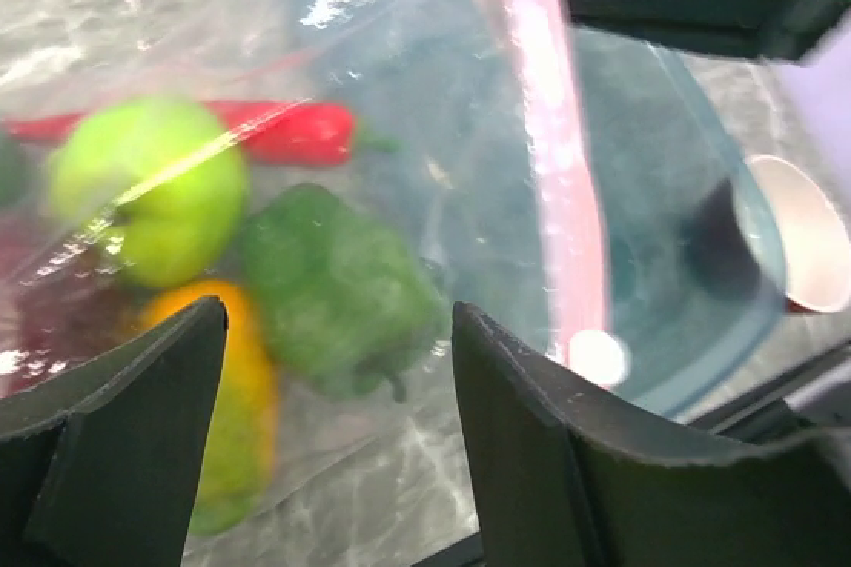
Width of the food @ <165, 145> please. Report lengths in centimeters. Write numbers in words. seven centimetres
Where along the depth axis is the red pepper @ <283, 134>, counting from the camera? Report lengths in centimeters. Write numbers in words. twenty-seven centimetres
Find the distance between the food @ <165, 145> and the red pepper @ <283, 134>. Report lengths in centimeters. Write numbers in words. six centimetres
